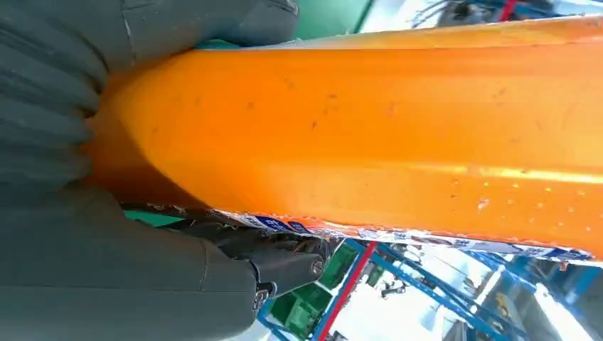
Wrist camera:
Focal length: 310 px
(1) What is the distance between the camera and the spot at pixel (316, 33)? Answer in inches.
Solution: From the viewpoint of this photo, the spot at pixel (316, 33) is 21.5 inches away.
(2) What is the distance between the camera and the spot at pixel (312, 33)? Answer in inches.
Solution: From the viewpoint of this photo, the spot at pixel (312, 33) is 21.0 inches away.
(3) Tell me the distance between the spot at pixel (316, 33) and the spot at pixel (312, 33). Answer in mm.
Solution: The vector from the spot at pixel (316, 33) to the spot at pixel (312, 33) has a length of 15 millimeters.
